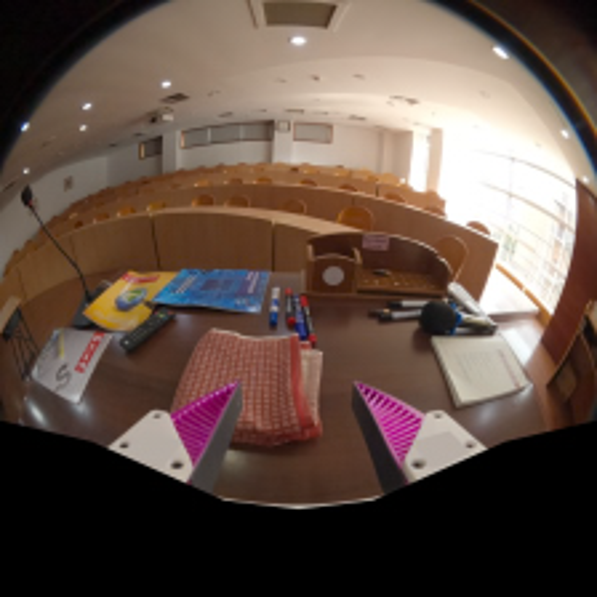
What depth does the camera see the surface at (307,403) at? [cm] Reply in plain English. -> The estimated depth of the surface at (307,403) from the camera is 26.9 centimeters.
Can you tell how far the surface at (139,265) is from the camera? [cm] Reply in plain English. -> The surface at (139,265) lies at roughly 258.8 centimeters from the camera.
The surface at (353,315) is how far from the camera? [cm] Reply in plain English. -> Looking through the camera, the surface at (353,315) is about 51.7 centimeters away.
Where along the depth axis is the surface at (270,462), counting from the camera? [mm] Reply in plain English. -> The surface at (270,462) has a depth from the camera of 241 millimeters.
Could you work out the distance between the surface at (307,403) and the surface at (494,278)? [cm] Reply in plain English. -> The actual distance between the surface at (307,403) and the surface at (494,278) is close to 430.2 centimeters.
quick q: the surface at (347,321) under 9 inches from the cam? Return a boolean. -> false
